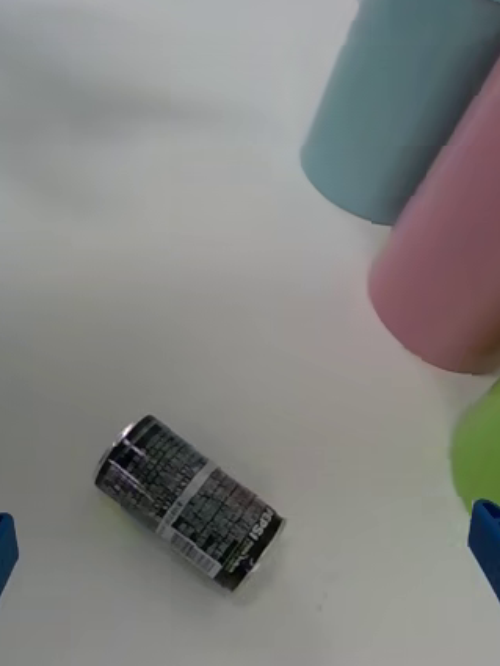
> Between the small dark can at 190,502 and the surface at 3,221, how much farther out is the latter? A rough figure will do.
About 137 millimeters.
> Which of the surface at 154,541 and the surface at 58,281 is the camera farther from?
The surface at 58,281.
> does the camera sit more than 300 millimeters from the surface at 339,199
Yes.
> Depth estimate for the surface at 423,105, please. A rough figure will do.
About 516 millimeters.
> Looking at this photo, is the surface at 389,199 farther from the camera than the surface at 380,608?
Yes.
> What's the length of the vector from the surface at 423,105 to the small dark can at 190,502? A rough figure will do.
About 378 millimeters.
